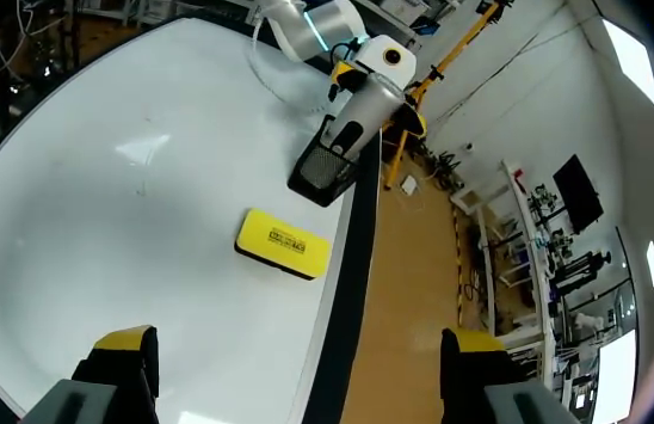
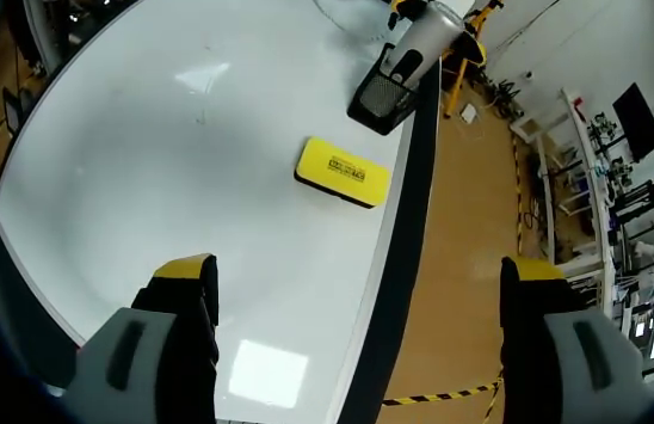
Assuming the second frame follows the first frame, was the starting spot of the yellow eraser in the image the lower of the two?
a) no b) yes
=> b
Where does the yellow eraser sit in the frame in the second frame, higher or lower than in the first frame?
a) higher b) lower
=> a
